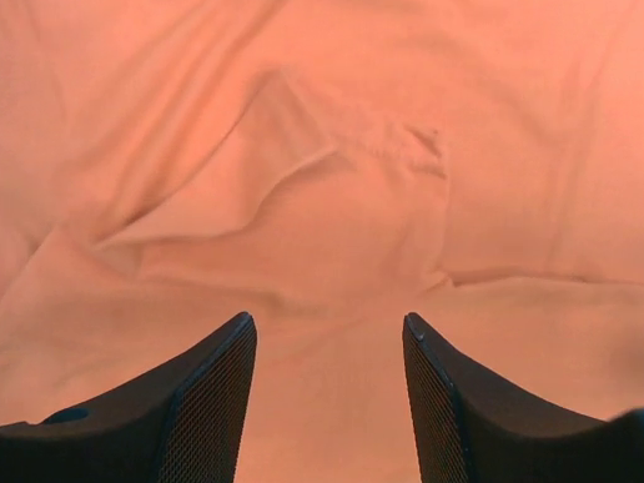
Roughly how much farther back than the spot at pixel (487, 413) is the spot at pixel (11, 419) (millimeters)?
156 mm
Give the depth of the spot at pixel (421, 101) relative to the camera. Measure in millimeters.
258 mm
How far away from the viewer does the spot at pixel (528, 161) sit (millimeters)?
270 mm
Guess how far the spot at pixel (481, 112) is from the lens. Measure in millimeters.
264 mm
How far is the spot at pixel (332, 346) from me, looking through this camera (millimeters)?
252 mm
